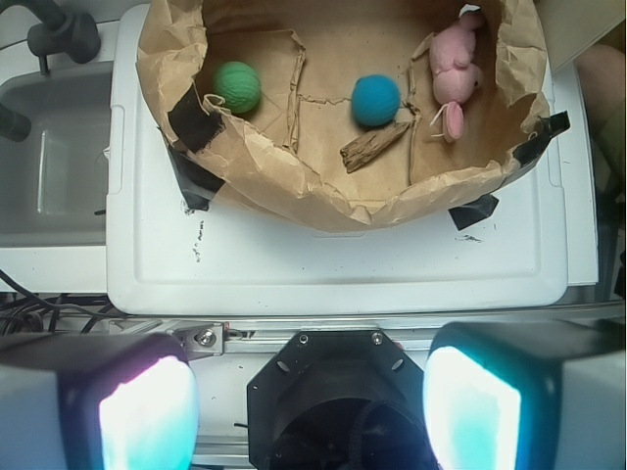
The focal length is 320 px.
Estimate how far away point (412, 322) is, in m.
0.274
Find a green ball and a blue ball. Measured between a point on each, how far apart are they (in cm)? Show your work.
Green ball: at (236, 80), depth ≈ 26.3 cm
Blue ball: at (375, 93), depth ≈ 25.4 cm
Gap in the image plane ≈ 11.4 cm
Depth gap = 26.3 - 25.4 = 0.9 cm
Straight-line distance = √(gap in the image plane² + depth gap²) = √(11.4² + 0.9²) = 11.4 cm
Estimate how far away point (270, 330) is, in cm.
27.7
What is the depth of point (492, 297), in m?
0.273
